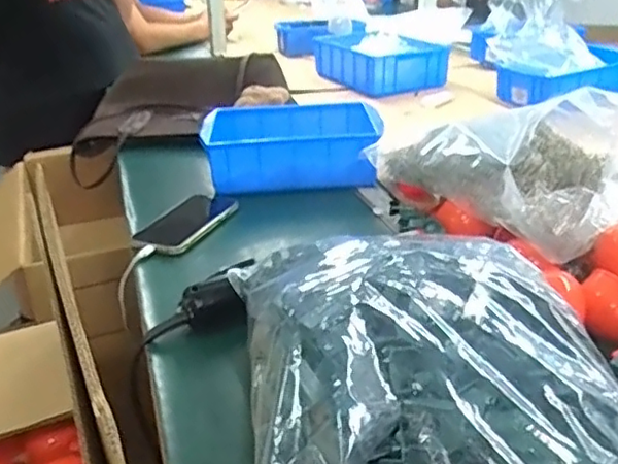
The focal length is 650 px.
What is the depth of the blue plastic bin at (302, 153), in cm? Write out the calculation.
Edges: (200, 140), (383, 131)
Actual size: about 27.0 cm
Size in pixels = sqrt((383 - 200)^2 + (140 - 131)^2) = 183 px
Distance = focal length * actual size / size in pixels = 650 * 27.0 / 183 = 95.9 cm
